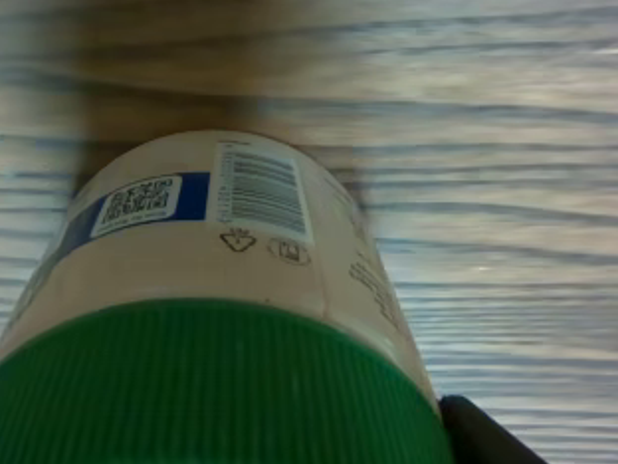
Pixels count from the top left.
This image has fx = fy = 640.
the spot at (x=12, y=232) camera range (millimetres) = 134
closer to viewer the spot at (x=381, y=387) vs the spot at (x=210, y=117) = spot at (x=381, y=387)
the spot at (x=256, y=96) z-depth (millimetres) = 124
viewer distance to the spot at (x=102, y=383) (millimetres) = 62
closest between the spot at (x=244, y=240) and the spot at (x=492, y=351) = spot at (x=244, y=240)
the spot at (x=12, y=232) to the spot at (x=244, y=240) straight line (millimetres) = 74
